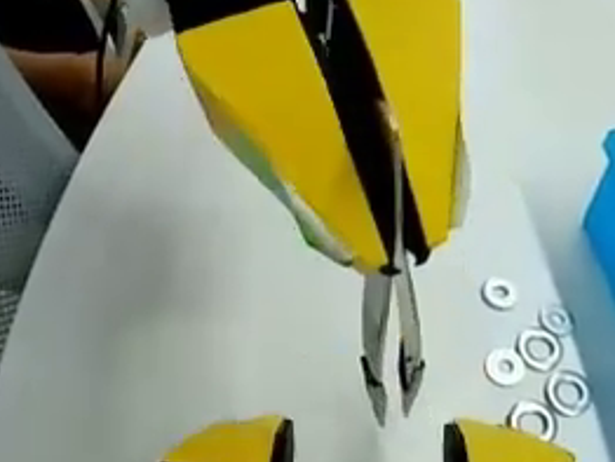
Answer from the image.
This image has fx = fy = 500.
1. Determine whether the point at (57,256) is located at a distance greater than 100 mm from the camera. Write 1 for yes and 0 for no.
1
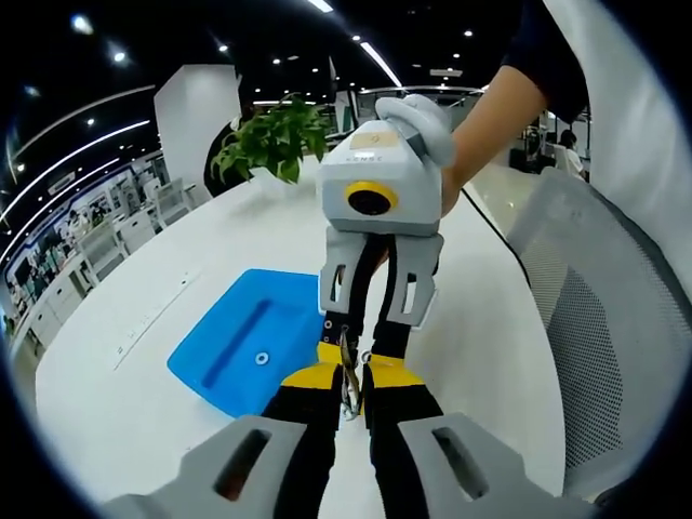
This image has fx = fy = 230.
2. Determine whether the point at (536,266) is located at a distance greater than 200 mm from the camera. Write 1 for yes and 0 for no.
1
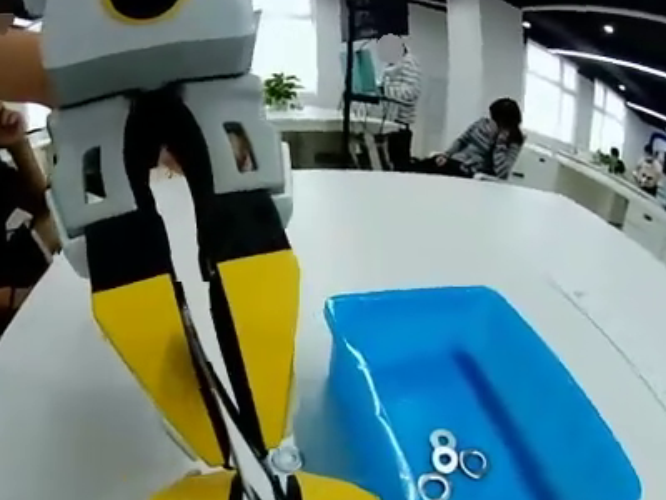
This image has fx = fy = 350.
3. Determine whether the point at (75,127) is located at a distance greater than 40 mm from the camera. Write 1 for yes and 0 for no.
1
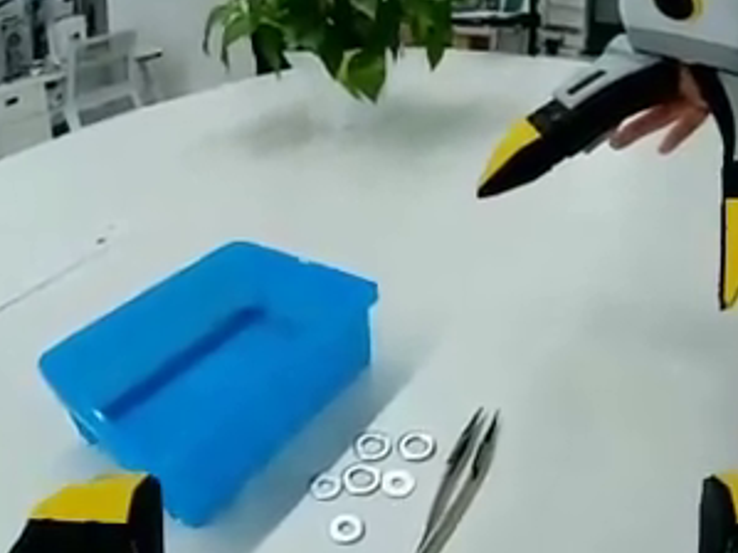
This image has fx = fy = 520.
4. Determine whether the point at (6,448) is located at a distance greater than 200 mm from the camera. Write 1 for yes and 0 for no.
1
